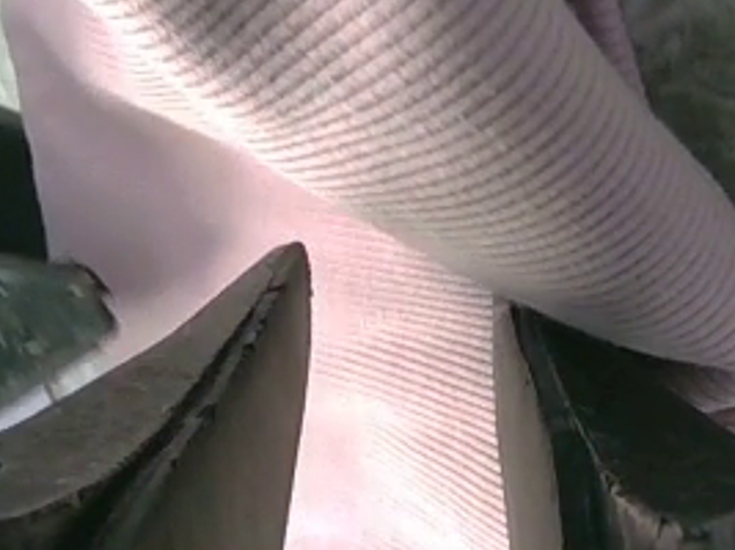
Of the spot at column 546, row 207 and the spot at column 273, row 290, which sits deeper in the scene?

The spot at column 273, row 290

Calculate the distance from the spot at column 273, row 290 to the spot at column 554, row 496.

~5.2 cm

How far is the spot at column 708, row 116 located from the spot at column 262, row 452?

~6.1 cm

